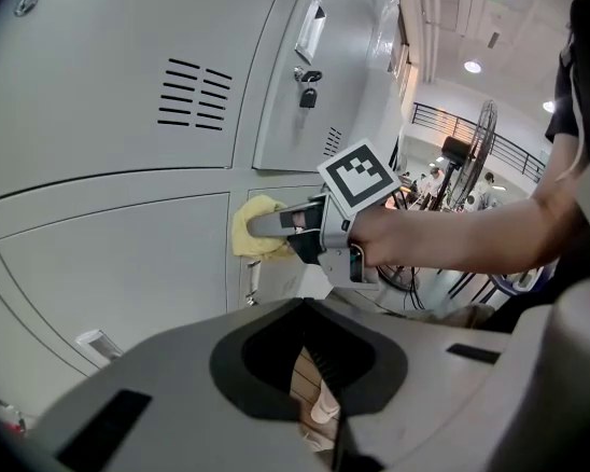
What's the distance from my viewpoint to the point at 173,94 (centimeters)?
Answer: 9.0
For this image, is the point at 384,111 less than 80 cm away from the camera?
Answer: Yep.
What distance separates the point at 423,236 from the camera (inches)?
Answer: 6.2
